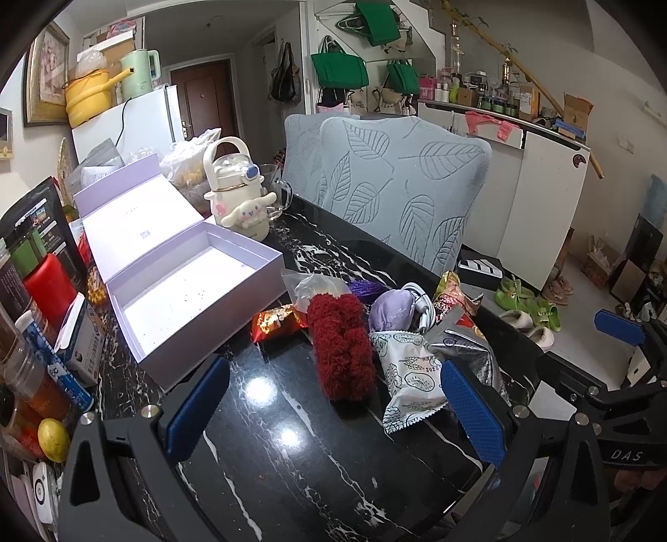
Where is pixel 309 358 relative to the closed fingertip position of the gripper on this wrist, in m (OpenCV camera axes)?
(-0.025, 0.048, 0.138)

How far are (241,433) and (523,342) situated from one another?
0.34 m

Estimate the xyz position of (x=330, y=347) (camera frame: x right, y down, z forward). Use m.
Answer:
(-0.001, 0.051, 0.193)

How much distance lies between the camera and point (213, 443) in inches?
7.46

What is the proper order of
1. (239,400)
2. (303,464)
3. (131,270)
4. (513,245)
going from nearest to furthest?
(303,464)
(239,400)
(131,270)
(513,245)

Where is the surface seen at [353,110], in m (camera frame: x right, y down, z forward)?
(0.179, -1.460, 1.822)

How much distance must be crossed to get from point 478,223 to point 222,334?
5.413 feet

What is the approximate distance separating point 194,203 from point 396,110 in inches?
92.52

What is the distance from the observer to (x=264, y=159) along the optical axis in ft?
10.21

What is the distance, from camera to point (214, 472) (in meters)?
0.17

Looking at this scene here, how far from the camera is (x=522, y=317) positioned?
1.07 metres

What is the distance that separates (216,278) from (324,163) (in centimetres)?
43.7

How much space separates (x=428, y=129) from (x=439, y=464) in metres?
0.60

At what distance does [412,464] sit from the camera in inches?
6.80

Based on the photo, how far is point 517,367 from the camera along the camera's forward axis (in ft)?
0.76

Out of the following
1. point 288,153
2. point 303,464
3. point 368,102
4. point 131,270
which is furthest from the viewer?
point 368,102

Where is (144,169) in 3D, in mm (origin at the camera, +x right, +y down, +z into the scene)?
(-426, -257, 424)

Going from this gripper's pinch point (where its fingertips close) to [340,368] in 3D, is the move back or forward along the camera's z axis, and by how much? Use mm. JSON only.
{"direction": "forward", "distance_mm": 59}

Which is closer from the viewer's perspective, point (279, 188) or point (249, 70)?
point (279, 188)

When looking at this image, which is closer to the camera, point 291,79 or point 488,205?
point 488,205

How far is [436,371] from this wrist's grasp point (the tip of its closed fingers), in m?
0.12

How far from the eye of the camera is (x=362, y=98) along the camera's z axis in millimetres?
1830

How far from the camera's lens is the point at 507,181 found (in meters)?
1.14

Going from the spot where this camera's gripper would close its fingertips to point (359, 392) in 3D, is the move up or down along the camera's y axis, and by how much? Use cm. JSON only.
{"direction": "down", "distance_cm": 5.6}

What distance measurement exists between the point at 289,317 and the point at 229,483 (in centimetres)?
18.6

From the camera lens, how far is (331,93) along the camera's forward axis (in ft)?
5.37

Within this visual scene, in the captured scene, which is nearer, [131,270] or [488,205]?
[131,270]
